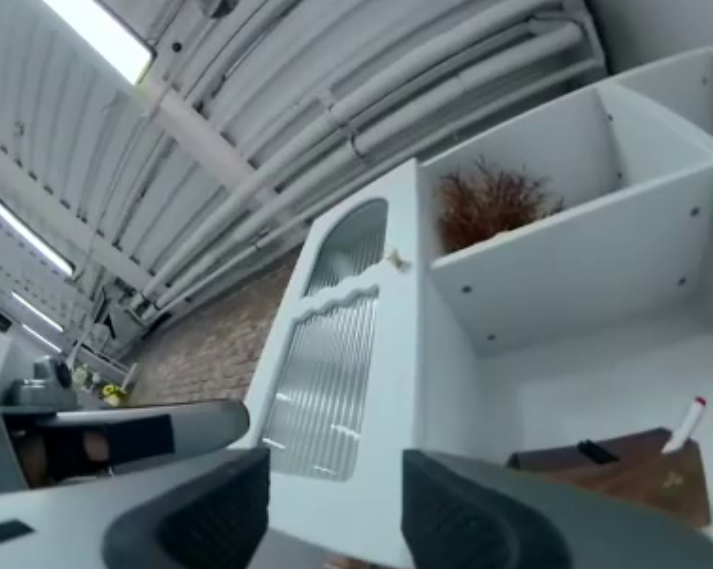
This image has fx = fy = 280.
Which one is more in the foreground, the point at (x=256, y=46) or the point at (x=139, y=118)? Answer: The point at (x=256, y=46)
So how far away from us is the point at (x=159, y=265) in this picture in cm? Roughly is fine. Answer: Approximately 257 cm
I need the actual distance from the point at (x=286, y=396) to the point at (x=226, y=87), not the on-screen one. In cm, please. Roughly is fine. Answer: Approximately 173 cm
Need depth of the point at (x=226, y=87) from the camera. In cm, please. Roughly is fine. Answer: Approximately 136 cm
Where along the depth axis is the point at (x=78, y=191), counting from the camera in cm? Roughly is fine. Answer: Approximately 192 cm
